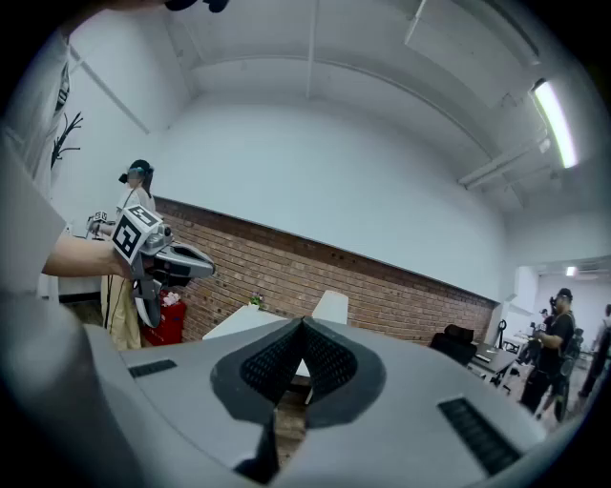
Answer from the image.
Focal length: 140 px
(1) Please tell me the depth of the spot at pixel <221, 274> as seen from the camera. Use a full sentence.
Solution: The camera is separated from the spot at pixel <221, 274> by 1.127 meters.
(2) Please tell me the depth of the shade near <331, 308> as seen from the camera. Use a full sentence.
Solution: The camera is separated from the shade near <331, 308> by 0.750 meters.
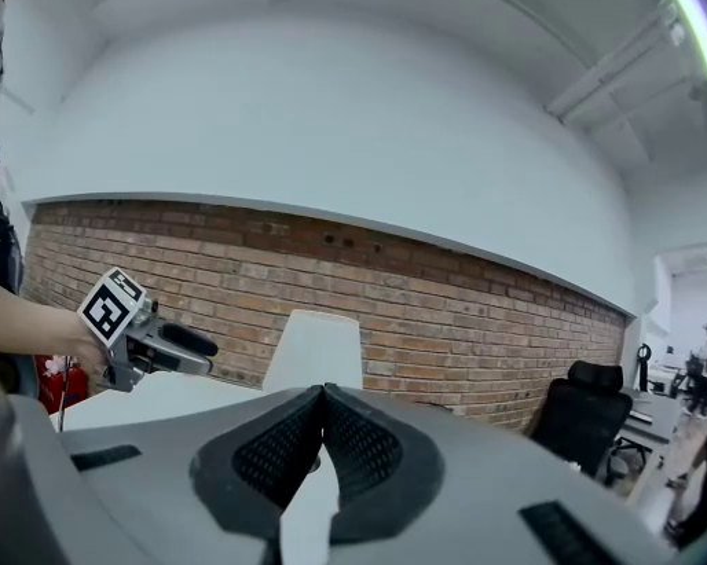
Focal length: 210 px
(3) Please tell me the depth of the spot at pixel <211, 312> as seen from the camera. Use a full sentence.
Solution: The camera is separated from the spot at pixel <211, 312> by 0.678 meters.
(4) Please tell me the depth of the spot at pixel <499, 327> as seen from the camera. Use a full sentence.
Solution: The camera is separated from the spot at pixel <499, 327> by 0.895 meters.
